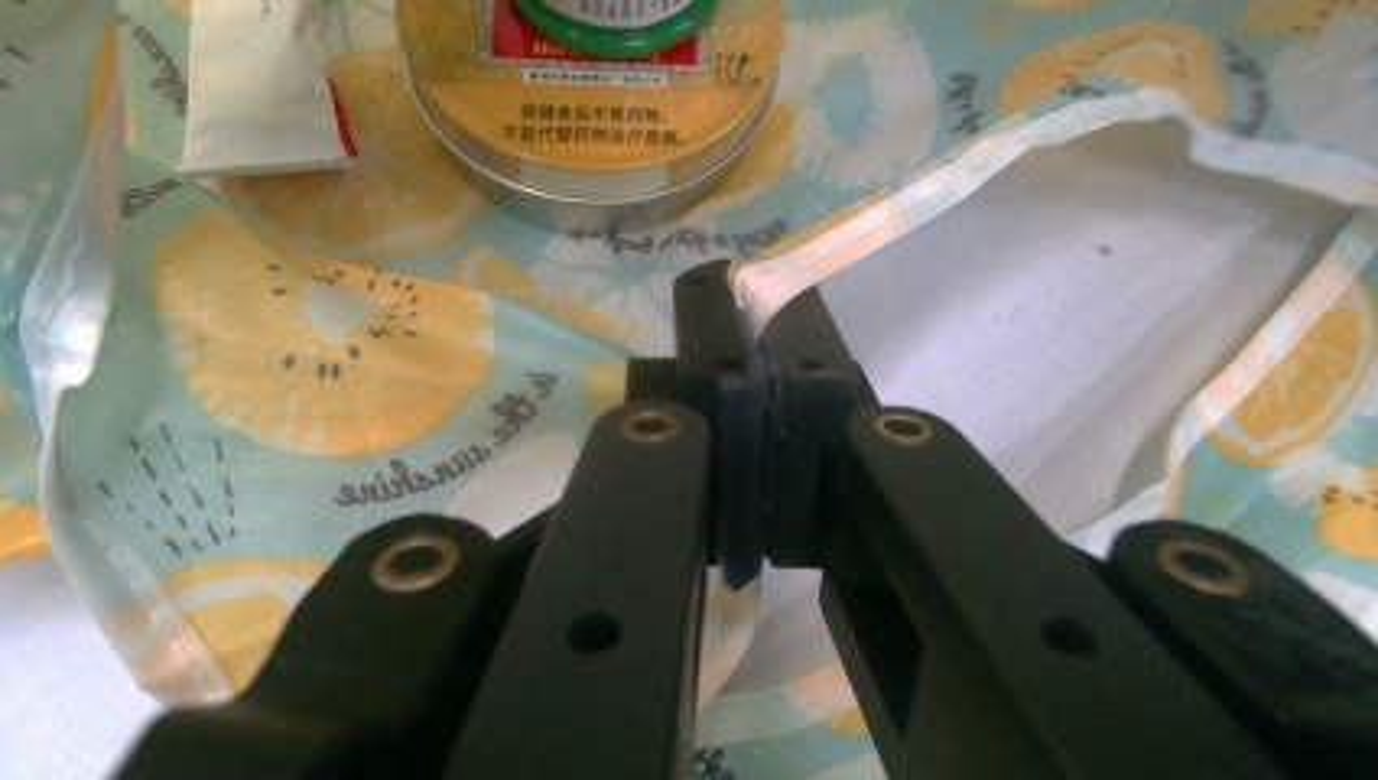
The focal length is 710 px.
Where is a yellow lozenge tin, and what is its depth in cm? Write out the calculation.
Position in the image: (596, 141)
Endpoints: (427, 115), (762, 115)
Apparent size = 762 - 427 = 335 px
True size ≈ 6.0 cm
Depth = focal length · true size / apparent size = 710 · 6.0 / 335 = 12.7 cm
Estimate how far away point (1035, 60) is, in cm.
16.3
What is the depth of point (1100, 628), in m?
0.050
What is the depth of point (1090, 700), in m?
0.044
